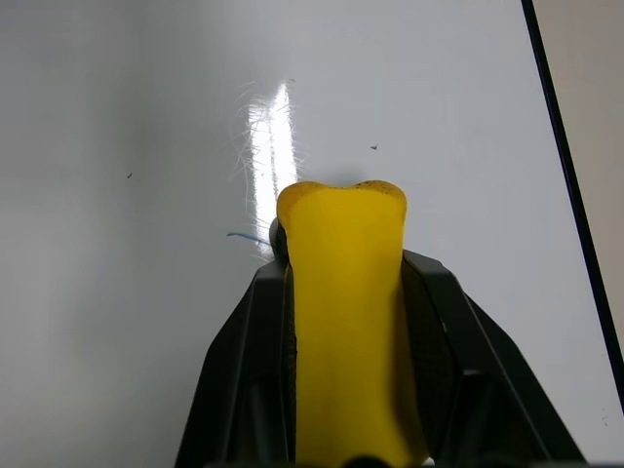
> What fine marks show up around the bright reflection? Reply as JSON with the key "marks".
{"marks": "thin scratches"}
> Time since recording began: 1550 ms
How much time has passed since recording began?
1550 ms have passed since recording began.
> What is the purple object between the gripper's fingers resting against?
The object between the gripper's fingers is yellow, not purple.
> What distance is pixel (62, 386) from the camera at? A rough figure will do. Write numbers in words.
ten centimetres
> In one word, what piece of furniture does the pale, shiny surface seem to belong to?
Table
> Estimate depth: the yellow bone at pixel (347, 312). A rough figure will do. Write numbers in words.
nine centimetres
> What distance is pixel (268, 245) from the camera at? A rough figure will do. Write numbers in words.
eleven centimetres
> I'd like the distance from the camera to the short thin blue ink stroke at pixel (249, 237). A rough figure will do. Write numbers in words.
eleven centimetres
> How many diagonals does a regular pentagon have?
A regular pentagon has five diagonals.
